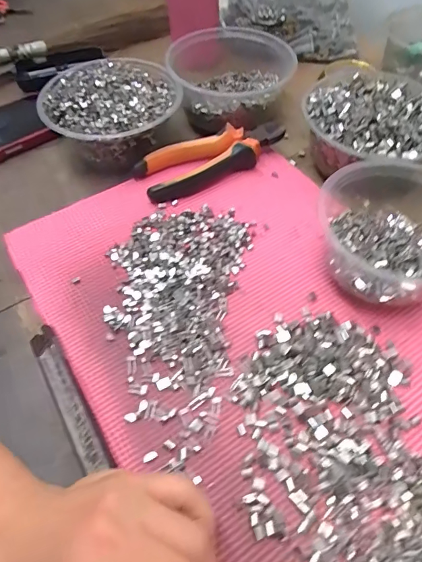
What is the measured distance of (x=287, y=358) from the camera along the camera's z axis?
28.0 centimetres

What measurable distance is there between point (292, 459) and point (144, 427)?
0.10 meters

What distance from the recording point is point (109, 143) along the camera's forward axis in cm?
37.5

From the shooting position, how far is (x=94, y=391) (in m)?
0.28

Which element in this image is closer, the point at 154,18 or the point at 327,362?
the point at 327,362

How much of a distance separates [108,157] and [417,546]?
0.38m

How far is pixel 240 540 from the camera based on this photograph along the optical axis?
0.741 ft

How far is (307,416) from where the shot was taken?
26.2cm

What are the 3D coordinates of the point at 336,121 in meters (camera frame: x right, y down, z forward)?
(0.113, -0.144, 0.366)

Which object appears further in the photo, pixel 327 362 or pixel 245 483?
pixel 327 362

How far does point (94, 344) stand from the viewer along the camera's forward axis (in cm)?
29.2

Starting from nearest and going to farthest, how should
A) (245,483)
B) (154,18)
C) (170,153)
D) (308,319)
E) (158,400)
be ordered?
(245,483)
(158,400)
(308,319)
(170,153)
(154,18)

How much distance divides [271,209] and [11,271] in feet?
0.77

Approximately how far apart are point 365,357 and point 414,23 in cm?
45.1

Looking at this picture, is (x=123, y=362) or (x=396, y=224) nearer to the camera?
(x=123, y=362)

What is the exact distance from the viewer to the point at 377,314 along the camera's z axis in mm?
304

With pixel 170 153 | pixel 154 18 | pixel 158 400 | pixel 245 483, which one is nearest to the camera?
pixel 245 483

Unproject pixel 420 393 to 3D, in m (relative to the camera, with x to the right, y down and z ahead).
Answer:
(0.140, 0.076, 0.273)

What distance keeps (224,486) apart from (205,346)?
0.09m

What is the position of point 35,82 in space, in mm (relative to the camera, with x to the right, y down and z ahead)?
(-210, -237, 486)

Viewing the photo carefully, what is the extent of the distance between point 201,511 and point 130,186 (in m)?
0.28

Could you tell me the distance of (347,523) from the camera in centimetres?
22.8

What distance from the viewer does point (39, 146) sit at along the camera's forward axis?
1.446ft
